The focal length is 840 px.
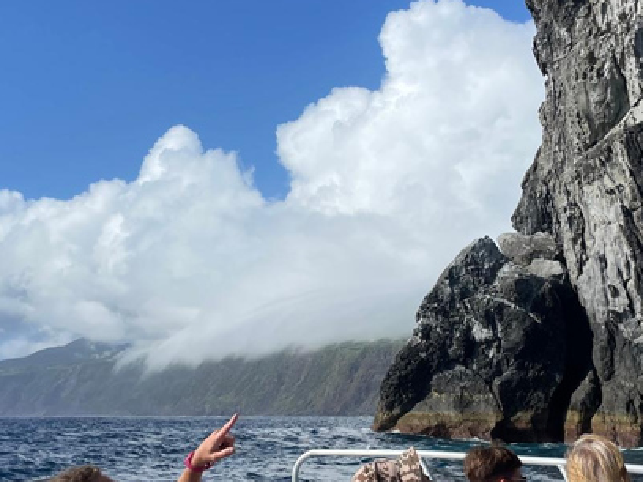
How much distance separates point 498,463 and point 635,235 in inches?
1271

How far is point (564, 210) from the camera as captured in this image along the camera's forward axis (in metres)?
39.0

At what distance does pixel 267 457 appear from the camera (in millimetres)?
26750

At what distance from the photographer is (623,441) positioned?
34494mm

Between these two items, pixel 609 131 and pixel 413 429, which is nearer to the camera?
pixel 609 131

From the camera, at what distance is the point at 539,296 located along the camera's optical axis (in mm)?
40990

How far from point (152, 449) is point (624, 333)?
21064 mm

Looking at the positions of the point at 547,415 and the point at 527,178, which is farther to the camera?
the point at 527,178

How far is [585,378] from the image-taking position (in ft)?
131

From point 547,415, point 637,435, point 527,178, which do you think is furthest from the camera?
point 527,178

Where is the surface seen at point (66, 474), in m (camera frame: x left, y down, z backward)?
(1.02, 0.95, -3.44)

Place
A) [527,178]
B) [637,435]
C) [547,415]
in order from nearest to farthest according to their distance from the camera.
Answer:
[637,435], [547,415], [527,178]

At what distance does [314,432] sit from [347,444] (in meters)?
17.0

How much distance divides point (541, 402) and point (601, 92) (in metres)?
15.1

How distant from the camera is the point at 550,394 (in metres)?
40.1

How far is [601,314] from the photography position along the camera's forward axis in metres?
37.1

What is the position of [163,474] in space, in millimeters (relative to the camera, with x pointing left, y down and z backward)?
(3805, 5669, -20363)

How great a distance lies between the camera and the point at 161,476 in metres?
19.8

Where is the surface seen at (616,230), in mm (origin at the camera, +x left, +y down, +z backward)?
(-12617, -450, -34787)

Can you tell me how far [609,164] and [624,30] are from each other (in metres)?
5.81

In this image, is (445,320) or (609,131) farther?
(445,320)

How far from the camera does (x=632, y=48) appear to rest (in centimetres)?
3483

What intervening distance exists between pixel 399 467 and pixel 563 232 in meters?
38.4
